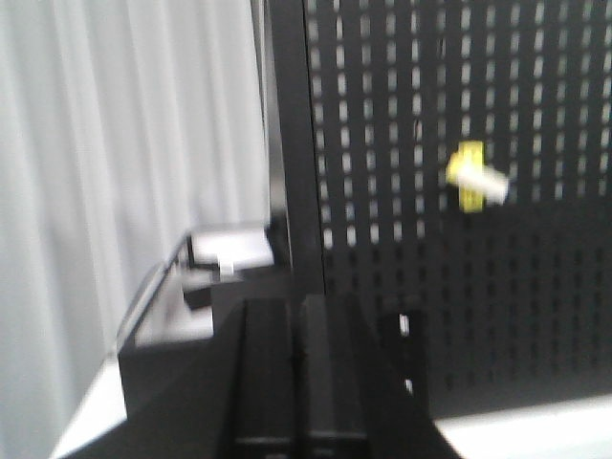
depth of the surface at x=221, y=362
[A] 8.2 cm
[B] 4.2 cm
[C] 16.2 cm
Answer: [A] 8.2 cm
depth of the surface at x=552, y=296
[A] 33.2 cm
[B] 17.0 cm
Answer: [A] 33.2 cm
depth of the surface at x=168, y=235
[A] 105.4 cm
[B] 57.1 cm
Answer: [A] 105.4 cm
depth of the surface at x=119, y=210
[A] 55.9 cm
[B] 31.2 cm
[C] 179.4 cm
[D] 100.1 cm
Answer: [D] 100.1 cm
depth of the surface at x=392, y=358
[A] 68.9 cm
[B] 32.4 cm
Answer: [B] 32.4 cm
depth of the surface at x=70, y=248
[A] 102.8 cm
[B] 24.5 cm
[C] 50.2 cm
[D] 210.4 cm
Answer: [A] 102.8 cm
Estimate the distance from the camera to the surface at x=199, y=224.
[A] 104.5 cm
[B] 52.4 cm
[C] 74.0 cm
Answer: [A] 104.5 cm
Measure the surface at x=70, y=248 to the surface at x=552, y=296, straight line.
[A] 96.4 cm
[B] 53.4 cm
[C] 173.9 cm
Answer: [A] 96.4 cm
